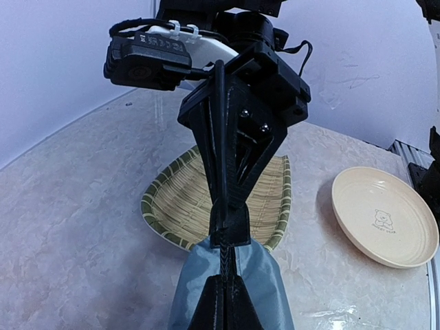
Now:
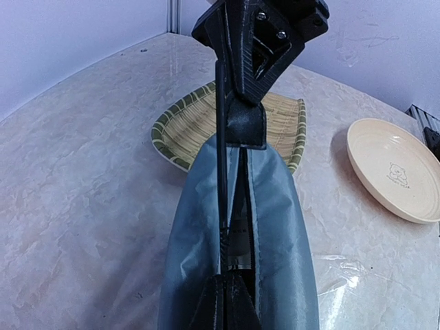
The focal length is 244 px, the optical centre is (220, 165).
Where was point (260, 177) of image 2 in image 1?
[247, 271]
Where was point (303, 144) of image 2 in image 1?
[288, 207]
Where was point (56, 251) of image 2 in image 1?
[59, 321]
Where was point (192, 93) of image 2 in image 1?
[178, 158]
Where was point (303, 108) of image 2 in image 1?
[288, 166]
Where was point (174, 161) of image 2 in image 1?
[165, 236]
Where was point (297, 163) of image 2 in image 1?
[283, 229]
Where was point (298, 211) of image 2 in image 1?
[283, 296]
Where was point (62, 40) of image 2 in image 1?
[48, 94]
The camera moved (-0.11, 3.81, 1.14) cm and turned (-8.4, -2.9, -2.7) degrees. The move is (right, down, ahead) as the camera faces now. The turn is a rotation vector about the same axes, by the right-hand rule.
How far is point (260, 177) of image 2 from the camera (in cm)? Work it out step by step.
Match in image 1: (247, 271)
Lens distortion: too large to triangulate
Depth by eye ≈ 13.7 cm
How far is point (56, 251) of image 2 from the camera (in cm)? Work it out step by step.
Match in image 1: (59, 321)
Lens distortion: too large to triangulate
Depth by eye ≈ 18.6 cm
